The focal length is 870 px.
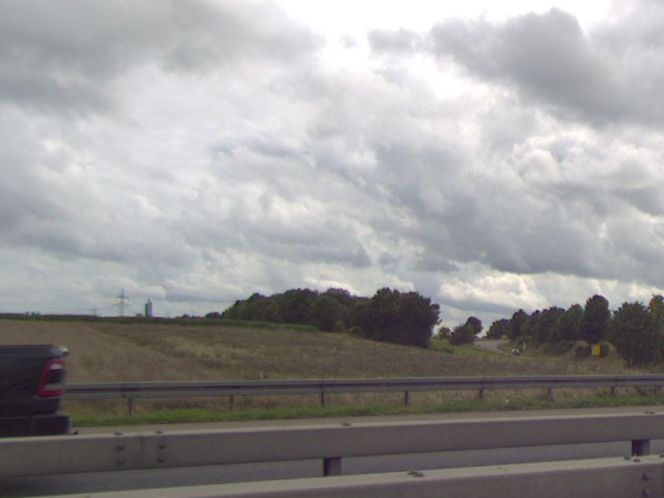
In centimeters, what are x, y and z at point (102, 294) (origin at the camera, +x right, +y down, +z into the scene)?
(-233, 49, 990)

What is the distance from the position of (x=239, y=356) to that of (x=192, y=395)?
2.11 ft

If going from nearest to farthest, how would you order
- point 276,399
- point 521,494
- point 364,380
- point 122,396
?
point 521,494, point 122,396, point 276,399, point 364,380

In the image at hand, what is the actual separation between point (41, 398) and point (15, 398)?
0.85ft

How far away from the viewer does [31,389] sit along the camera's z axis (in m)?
9.19

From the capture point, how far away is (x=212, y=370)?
995cm

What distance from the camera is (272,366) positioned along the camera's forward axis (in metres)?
10.1

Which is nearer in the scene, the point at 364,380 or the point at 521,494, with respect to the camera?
the point at 521,494

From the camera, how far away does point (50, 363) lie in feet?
30.8

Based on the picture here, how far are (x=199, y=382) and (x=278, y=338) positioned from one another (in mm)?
954

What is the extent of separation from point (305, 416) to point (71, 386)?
5.49m

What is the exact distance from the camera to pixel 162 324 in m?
9.80

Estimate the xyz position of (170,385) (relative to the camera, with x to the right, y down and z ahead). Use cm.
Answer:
(-170, 145, 1000)

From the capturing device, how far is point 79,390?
30.9 ft

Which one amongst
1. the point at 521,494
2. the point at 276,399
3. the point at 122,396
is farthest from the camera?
the point at 276,399

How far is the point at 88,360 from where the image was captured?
31.3ft

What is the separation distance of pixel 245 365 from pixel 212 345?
399 millimetres

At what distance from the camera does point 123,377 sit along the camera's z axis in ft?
31.2

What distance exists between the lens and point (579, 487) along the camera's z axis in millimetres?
3000

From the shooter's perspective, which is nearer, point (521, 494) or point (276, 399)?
point (521, 494)

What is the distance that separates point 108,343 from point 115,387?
0.52 metres

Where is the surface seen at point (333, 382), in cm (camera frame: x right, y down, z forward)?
(8, 284, 1953)

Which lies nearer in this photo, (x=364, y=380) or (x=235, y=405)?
(x=235, y=405)
